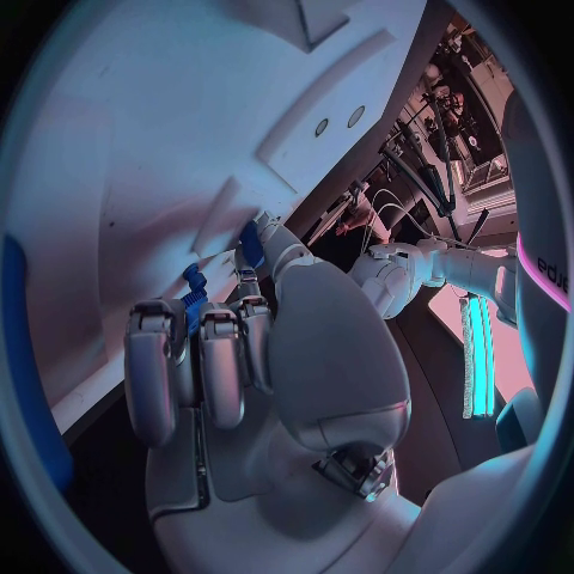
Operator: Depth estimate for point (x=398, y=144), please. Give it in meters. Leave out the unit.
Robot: 0.543
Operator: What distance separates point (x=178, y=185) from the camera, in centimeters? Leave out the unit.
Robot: 5.8
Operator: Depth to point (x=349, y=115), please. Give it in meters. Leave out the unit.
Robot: 0.097
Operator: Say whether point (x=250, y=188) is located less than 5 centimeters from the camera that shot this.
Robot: no
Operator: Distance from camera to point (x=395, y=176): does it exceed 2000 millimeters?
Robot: no
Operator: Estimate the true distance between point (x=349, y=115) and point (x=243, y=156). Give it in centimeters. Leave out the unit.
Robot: 9.7
